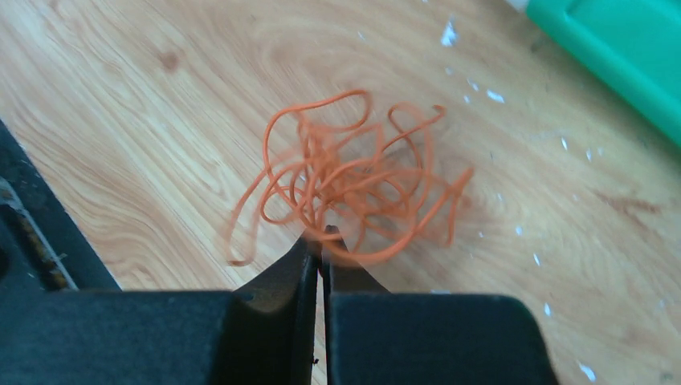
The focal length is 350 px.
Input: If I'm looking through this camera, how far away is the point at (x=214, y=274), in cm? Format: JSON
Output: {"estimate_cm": 18}
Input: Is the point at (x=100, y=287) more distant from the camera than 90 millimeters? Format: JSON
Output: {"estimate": true}
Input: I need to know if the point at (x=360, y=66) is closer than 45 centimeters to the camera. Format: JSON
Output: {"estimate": true}
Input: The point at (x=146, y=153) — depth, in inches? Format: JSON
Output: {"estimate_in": 8}
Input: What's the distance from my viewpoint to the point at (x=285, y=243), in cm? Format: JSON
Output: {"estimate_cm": 18}
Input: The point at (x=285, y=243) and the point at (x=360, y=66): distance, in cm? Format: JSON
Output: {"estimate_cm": 10}
